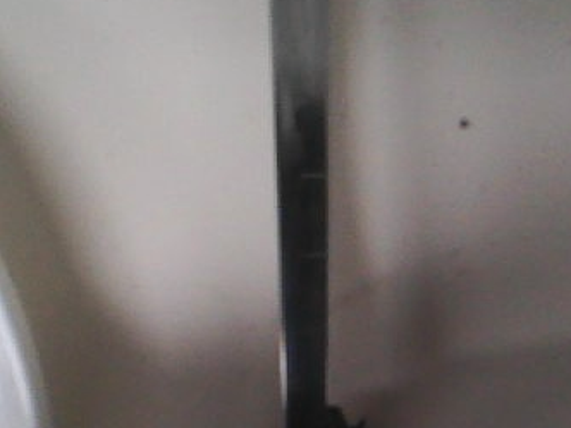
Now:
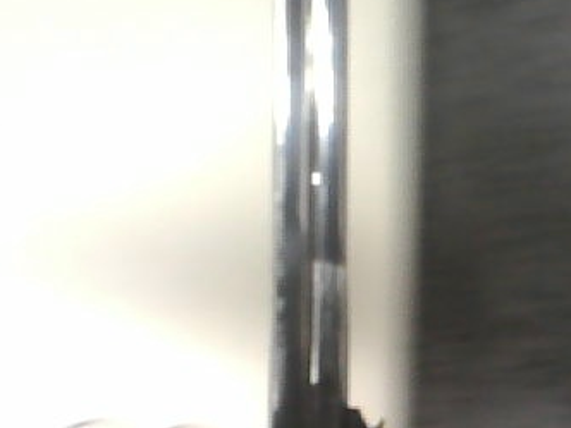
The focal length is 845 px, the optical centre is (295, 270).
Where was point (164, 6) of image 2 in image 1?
out of view
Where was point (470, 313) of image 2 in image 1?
out of view
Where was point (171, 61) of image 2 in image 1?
out of view
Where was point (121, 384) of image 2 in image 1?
out of view
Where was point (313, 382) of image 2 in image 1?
moved
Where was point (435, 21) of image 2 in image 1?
out of view
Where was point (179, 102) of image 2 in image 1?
out of view
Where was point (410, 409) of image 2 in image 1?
out of view
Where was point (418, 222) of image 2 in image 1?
out of view
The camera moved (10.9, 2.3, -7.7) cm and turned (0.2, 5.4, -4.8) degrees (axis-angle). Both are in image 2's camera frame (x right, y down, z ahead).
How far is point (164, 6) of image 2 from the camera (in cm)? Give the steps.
Same point in image 1: out of view, so can't triangulate
Estimated depth ≈ 19.5 cm
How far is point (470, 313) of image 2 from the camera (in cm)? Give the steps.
Same point in image 1: out of view, so can't triangulate
Estimated depth ≈ 20.1 cm
